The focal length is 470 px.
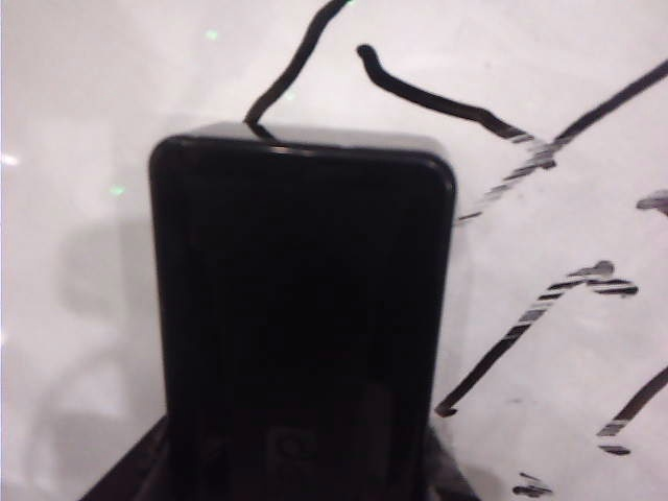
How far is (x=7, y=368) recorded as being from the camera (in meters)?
0.137

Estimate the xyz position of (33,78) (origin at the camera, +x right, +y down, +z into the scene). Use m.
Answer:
(-0.072, -0.040, 0.111)

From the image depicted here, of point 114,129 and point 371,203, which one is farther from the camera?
point 114,129

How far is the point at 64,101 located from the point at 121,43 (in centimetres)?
2.1

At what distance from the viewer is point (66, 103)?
0.366ft

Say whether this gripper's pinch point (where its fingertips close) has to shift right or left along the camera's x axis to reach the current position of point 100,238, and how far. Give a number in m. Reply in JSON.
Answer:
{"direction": "left", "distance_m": 0.051}

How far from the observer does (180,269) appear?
3.24 inches

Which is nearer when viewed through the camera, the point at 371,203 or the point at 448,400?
the point at 371,203

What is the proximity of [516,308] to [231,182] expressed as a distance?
0.226ft

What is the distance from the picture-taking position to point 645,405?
0.109 metres

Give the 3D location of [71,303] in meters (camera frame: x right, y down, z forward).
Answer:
(-0.072, 0.014, 0.127)

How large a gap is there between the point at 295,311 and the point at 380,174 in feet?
0.091

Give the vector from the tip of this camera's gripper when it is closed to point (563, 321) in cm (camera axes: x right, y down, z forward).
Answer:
(5.9, -2.1, 1.1)

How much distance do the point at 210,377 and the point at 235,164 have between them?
3.9 centimetres

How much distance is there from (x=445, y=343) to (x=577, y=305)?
3.0cm

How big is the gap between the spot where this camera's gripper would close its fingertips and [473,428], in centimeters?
4.7

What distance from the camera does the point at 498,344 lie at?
0.362ft

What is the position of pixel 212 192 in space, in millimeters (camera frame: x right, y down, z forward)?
(-21, -9, 79)

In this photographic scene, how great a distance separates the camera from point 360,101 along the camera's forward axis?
10.0cm

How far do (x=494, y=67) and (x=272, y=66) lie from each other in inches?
1.78

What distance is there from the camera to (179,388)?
8.8 cm

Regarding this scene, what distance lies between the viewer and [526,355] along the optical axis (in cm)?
11.0

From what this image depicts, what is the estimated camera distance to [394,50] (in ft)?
0.315
